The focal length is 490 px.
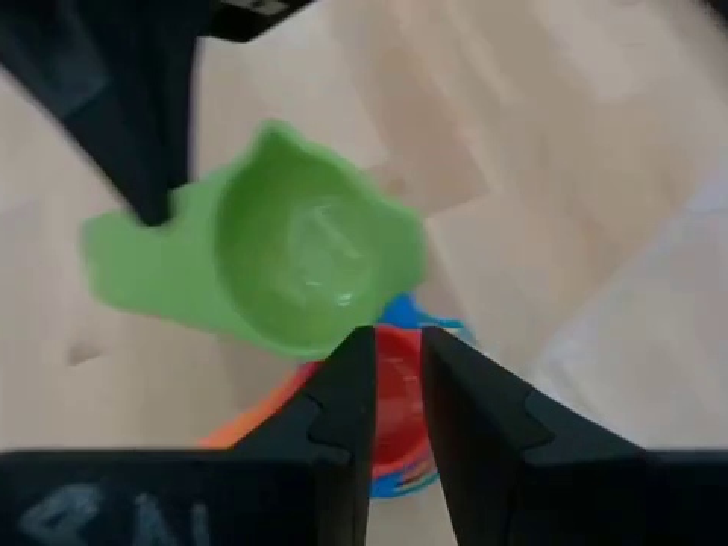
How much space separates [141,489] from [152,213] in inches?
4.39

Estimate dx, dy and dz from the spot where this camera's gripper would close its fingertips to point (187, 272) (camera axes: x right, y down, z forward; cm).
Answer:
(-5.8, -1.9, 2.7)

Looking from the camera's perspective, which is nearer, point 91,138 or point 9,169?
point 91,138

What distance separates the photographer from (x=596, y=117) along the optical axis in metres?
0.322

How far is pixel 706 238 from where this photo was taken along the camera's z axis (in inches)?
11.36

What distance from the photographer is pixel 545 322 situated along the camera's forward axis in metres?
0.280

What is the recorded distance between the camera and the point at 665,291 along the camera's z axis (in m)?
0.280

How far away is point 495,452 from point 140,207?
11.1 centimetres

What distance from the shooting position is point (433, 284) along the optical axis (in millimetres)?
293

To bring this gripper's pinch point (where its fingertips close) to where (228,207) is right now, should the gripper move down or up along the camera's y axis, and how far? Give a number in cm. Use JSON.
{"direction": "up", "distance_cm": 3.5}

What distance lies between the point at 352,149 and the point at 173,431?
20.6 cm

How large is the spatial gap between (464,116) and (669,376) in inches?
7.79

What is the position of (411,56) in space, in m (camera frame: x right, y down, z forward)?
(0.034, -0.154, 0.353)

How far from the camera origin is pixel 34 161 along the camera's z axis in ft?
1.146

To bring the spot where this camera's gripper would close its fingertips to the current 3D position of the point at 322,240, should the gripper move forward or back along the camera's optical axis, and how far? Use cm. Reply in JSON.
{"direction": "forward", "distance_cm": 1.9}

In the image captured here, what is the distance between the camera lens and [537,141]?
1.050 ft

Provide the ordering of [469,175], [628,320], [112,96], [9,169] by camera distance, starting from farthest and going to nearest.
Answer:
[9,169] > [469,175] > [628,320] > [112,96]

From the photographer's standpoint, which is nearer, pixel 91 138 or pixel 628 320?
pixel 91 138

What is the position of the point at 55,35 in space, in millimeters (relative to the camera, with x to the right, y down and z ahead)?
(-76, -59, 120)

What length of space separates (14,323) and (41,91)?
24.0 centimetres

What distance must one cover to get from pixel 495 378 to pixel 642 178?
28.1cm

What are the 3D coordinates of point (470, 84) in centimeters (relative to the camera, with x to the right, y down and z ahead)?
(7.3, -12.9, 34.0)

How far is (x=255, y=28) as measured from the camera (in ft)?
0.665

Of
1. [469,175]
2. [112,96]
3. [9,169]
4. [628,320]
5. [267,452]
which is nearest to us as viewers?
[267,452]

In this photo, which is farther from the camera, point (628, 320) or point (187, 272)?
point (628, 320)

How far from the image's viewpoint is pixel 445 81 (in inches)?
13.49

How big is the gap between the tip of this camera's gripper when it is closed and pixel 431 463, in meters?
0.099
